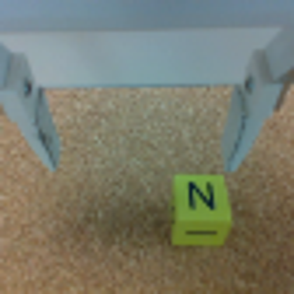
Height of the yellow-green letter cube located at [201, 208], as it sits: 0.04 metres.
